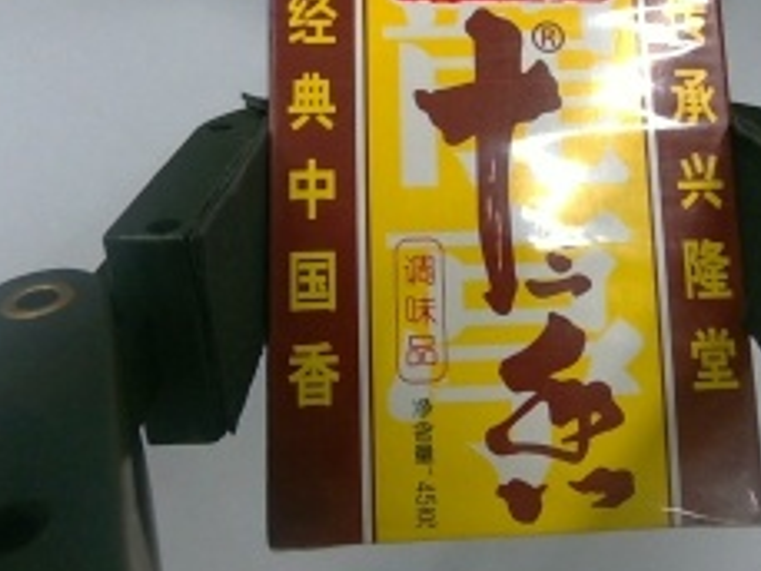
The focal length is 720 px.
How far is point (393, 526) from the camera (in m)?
0.074
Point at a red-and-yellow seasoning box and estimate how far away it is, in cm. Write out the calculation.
Pixel: (513, 383)
Opposite edges: (273, 173), (728, 163)
Size in the image = √((728 - 273)² + (173 - 163)²) = 455 px
True size ≈ 5.1 cm
Distance = focal length × true size / size in the image = 720 × 5.1 / 455 = 8.1 cm
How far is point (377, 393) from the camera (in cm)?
7.5
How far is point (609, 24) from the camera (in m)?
0.084
